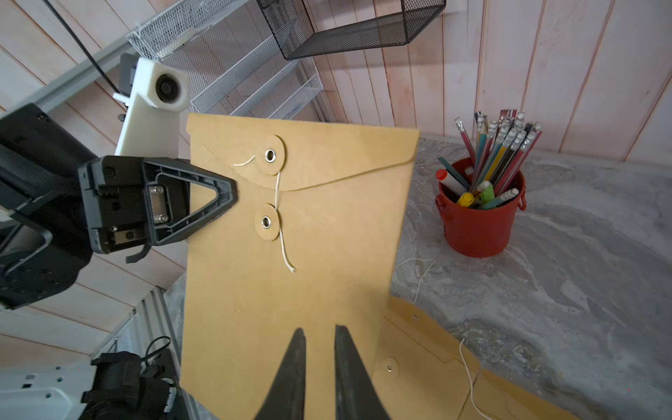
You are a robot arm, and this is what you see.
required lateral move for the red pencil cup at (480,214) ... Right
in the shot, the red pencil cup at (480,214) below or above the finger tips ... Above
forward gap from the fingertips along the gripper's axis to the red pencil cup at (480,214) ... 21 centimeters
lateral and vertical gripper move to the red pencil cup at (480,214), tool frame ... Right: 20 centimeters, down: 5 centimeters
